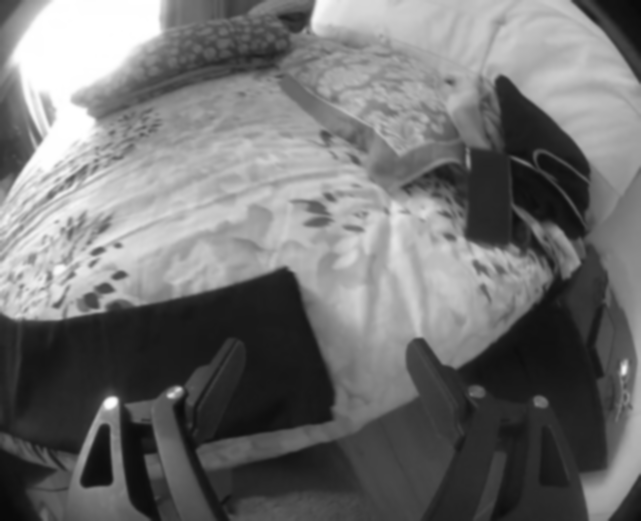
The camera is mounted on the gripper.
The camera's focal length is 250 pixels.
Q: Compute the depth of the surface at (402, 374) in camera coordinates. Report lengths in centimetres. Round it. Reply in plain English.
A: 21 centimeters, roughly.
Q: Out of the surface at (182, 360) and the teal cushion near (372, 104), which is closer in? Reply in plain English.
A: That would be the surface at (182, 360).
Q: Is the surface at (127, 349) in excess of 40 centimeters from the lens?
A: nope
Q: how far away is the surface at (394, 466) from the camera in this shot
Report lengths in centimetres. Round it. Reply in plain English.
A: Estimated at 56 centimeters.
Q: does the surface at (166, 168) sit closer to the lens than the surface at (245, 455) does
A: nope
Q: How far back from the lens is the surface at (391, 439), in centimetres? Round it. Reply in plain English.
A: About 60 centimeters.
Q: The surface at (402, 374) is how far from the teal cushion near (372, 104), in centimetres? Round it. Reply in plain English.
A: 42 centimeters
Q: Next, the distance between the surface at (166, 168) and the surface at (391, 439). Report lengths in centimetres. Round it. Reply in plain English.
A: 89 centimeters or so.
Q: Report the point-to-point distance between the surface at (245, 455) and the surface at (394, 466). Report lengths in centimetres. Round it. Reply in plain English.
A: It comes to 63 centimeters.
